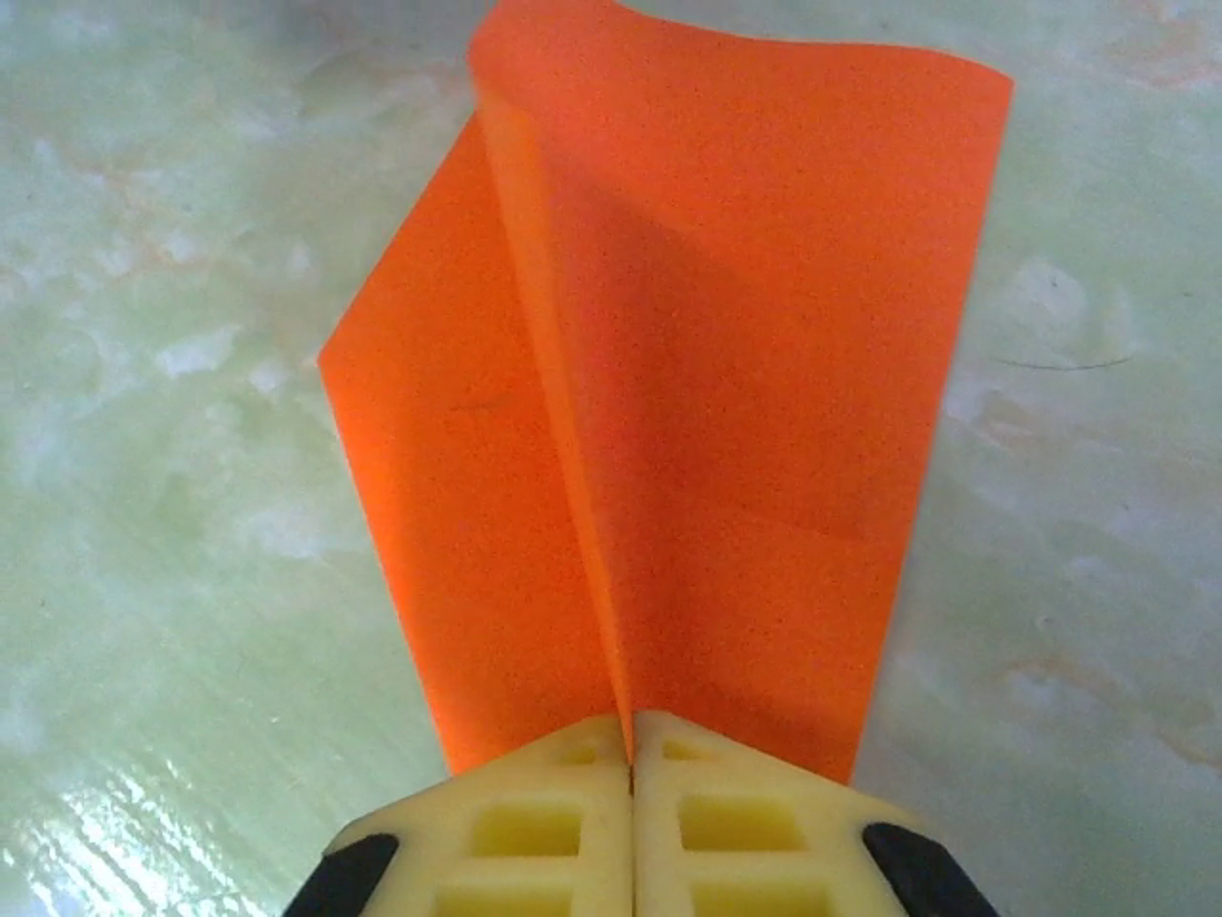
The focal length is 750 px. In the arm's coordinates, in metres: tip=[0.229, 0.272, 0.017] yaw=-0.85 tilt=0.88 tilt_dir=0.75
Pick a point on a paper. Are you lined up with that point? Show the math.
Paper: at (634, 371)
Going straight down, the gripper lands at: (632, 755)
Error right in the image ≈ 0.003 m
Error up in the image ≈ 0.058 m
Image right, in the arm's axes = (cos(yaw), sin(yaw)) = (cos(-0.85), sin(-0.85)) = (0.660, -0.751)
Image up, in the arm's axes = (-sin(yaw), cos(yaw)) = (0.751, 0.660)
Move = error right × image right + error up × image up = 0.003 × (0.660, -0.751) + 0.058 × (0.751, 0.660) = (0.046, 0.036) m
Target = tip + move = (0.229, 0.272) + (0.046, 0.036) = (0.275, 0.308) m
Distance to move = √(0.046² + 0.036²) = 0.058 m
Lined up (within 0.02 m)? 0.058 ≥ 0.02, so no
